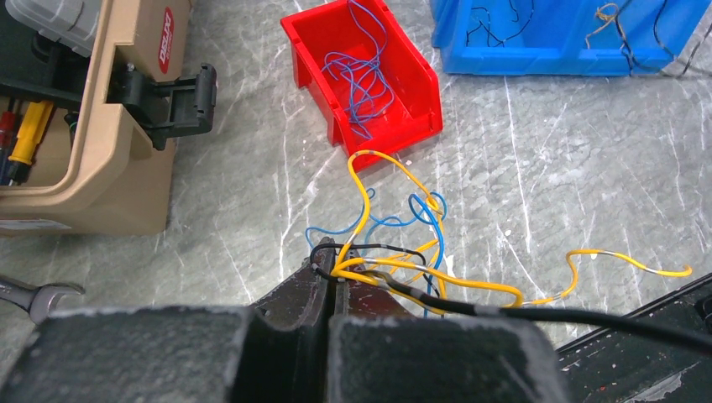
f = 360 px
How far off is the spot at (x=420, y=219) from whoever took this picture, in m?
0.419 m
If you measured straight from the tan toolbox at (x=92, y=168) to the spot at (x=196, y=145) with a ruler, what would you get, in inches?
8.0 in
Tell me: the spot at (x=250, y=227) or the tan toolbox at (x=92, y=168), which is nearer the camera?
the tan toolbox at (x=92, y=168)
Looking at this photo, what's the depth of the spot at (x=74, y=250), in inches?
14.6 in
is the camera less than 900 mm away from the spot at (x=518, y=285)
yes
